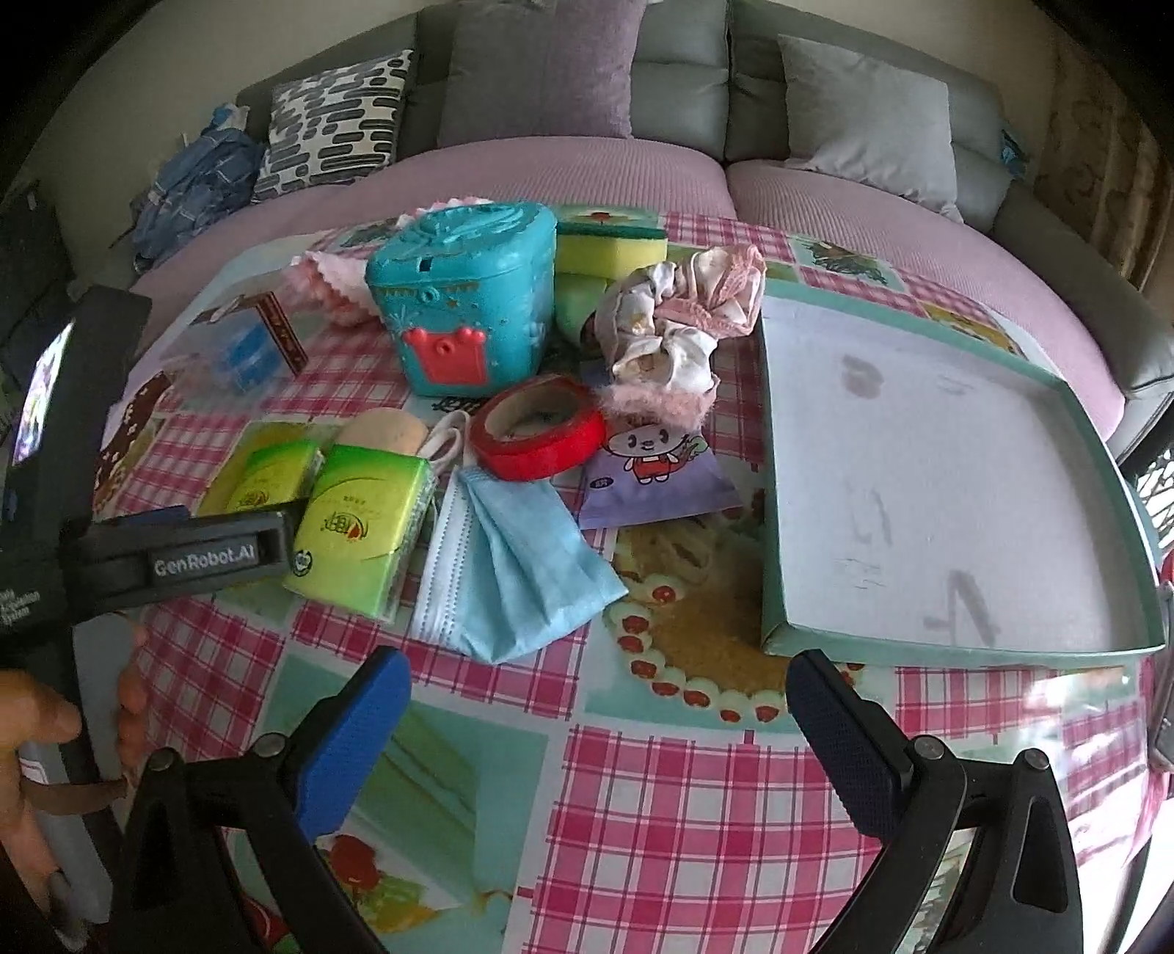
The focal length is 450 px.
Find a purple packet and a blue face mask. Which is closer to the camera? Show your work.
Purple packet: pixel (646, 478), depth ≈ 17.5 cm
Blue face mask: pixel (506, 573), depth ≈ 15.1 cm
Comparison: 15.1 < 17.5
Closer: blue face mask
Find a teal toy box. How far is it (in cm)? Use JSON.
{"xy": [462, 301], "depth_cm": 16.6}
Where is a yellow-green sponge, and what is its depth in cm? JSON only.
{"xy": [609, 246], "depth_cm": 20.9}
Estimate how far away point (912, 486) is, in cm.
18.4
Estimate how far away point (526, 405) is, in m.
0.202
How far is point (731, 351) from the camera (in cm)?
24.4
